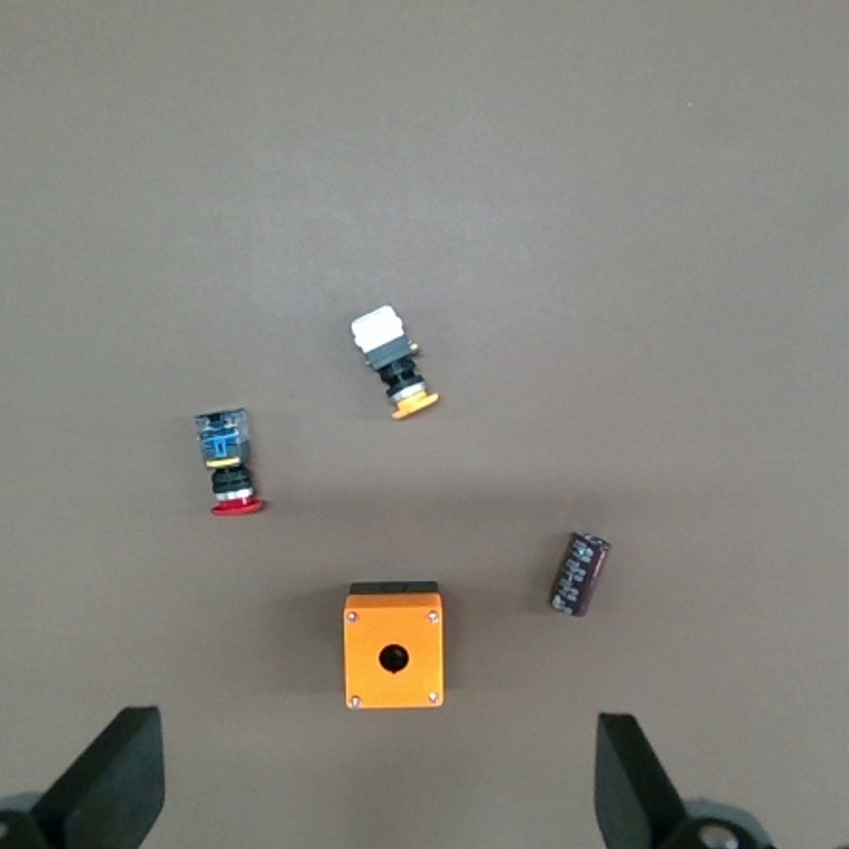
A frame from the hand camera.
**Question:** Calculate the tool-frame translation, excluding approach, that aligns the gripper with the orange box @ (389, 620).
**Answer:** 1.9 centimetres left and 9.9 centimetres down

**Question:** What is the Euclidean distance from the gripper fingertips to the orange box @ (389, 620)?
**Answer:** 38.0 centimetres

